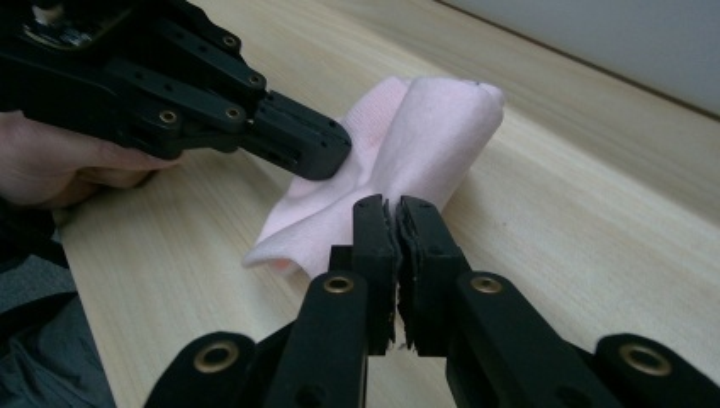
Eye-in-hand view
Camera-wise, point <403, 226> or point <291, 63>, which is closer? Answer: Point <403, 226>.
Camera-wise, point <600, 272> or point <394, 46>, which is closer? Answer: Point <600, 272>.
How far is point <274, 119> from where the picture was taken? A rough figure will do. Answer: Around 14 cm.
Could you estimate how far point <671, 157> is from the camera? A rough figure will do. Answer: Around 15 cm.
